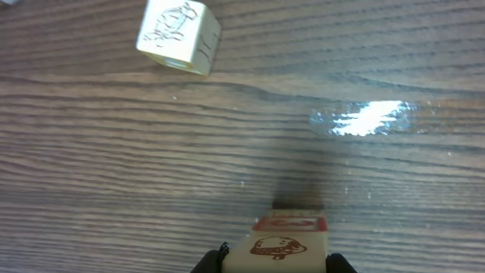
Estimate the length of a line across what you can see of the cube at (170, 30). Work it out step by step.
Physical size ≈ 4.0 cm
Edge pixels: (141, 22), (217, 43)
Size in pixels = √((217 − 141)² + (43 − 22)²) = 79 px
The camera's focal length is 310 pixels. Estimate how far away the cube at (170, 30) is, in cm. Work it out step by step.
Depth = focal length × physical size ÷ size in pixels = 310 × 4.0 ÷ 79 = 15.7 cm
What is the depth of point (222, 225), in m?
0.181
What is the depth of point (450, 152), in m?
0.169
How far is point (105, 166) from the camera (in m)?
0.189
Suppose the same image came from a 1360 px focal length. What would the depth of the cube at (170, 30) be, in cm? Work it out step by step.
Depth = focal length × physical size ÷ size in pixels = 1360 × 4.0 ÷ 79 = 68.9 cm
